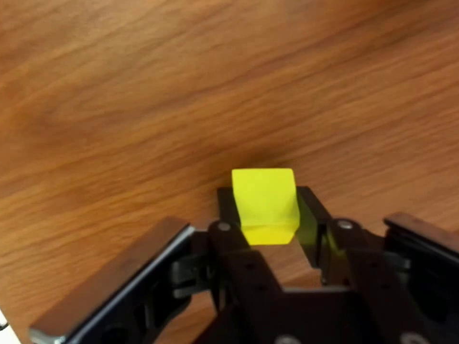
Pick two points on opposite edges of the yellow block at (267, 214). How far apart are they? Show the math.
True span ≈ 3.6 cm
Edge pixels: (262, 168), (271, 245)
Span in the image = √((271 - 262)² + (245 - 168)²) = 78 px
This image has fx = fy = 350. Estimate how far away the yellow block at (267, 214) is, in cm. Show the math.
Distance = focal length × true span / span in the image = 350 × 3.6 / 78 = 16.2 cm
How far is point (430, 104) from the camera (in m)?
0.168
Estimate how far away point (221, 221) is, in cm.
12.9
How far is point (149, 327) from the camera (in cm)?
10.1
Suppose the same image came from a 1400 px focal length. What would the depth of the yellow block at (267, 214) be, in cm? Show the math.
Distance = focal length × true span / span in the image = 1400 × 3.6 / 78 = 64.6 cm
